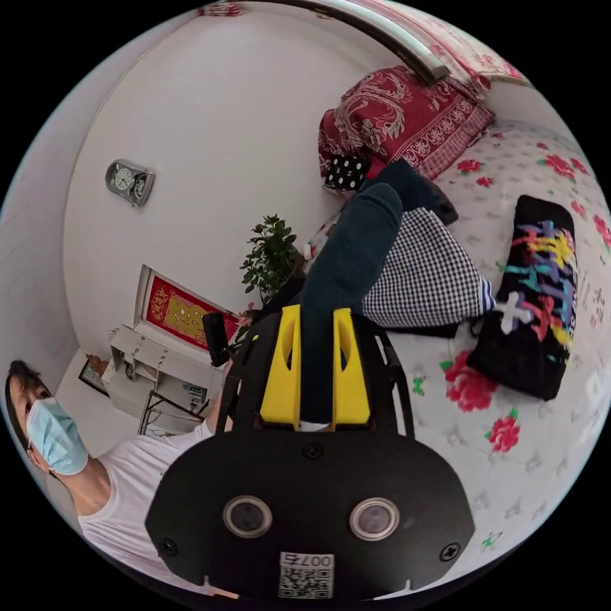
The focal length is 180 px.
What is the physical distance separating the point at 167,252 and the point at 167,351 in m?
1.157

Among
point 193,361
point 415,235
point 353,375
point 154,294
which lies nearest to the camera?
point 353,375

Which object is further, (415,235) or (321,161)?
(321,161)

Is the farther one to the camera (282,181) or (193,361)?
(193,361)

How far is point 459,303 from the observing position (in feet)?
0.941

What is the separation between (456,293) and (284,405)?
1.326 feet

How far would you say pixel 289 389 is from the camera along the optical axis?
0.068m

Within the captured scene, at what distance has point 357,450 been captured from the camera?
0.043 metres

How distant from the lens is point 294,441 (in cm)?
4.6

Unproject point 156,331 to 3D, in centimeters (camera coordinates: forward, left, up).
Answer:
(158.6, 168.6, -22.4)

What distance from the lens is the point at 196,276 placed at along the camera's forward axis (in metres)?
1.242

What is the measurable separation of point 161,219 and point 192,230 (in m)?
0.266

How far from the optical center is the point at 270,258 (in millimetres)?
883

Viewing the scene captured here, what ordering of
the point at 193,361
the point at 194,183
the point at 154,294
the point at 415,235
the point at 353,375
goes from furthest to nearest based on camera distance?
the point at 193,361
the point at 154,294
the point at 194,183
the point at 415,235
the point at 353,375

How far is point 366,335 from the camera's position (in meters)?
0.090

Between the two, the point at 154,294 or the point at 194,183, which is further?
the point at 154,294

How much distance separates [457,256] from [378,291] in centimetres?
21.5

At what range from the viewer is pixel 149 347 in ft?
4.876

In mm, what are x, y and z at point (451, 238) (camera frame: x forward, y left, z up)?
(293, -318, 160)

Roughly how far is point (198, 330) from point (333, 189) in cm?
182.5

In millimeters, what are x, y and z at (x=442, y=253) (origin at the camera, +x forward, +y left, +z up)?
(306, -294, 125)

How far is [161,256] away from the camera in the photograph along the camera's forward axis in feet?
3.522

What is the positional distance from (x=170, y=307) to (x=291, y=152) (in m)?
1.749
